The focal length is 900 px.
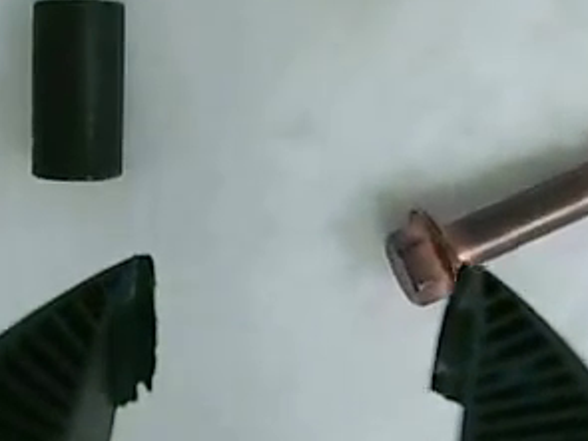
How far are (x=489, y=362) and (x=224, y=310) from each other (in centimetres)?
9.0

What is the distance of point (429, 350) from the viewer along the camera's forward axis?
0.657 feet

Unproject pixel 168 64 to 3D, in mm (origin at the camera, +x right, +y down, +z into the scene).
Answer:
(-26, -32, 182)

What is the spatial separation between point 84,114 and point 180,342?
5.5 centimetres

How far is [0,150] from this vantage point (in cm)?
18.2

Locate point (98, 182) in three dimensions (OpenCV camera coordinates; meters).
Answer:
(-0.041, -0.008, 0.185)

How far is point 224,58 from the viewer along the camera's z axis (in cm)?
18.3

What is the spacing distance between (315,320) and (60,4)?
8.5 cm

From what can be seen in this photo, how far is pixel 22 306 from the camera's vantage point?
0.19 metres

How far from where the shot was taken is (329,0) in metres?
0.18

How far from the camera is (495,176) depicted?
0.635 ft

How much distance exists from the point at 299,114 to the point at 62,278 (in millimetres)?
61

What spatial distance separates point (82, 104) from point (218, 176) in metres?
0.03

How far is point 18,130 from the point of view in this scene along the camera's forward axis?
0.18m

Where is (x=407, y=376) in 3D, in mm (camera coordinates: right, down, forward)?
(24, 33, 201)

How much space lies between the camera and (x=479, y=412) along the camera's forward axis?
0.345 ft

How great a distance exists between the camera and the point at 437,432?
204mm

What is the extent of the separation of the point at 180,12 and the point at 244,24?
0.044 feet
